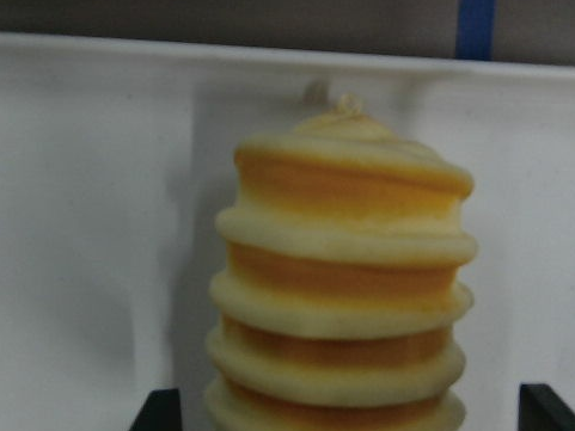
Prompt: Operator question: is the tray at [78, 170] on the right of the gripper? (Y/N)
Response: N.

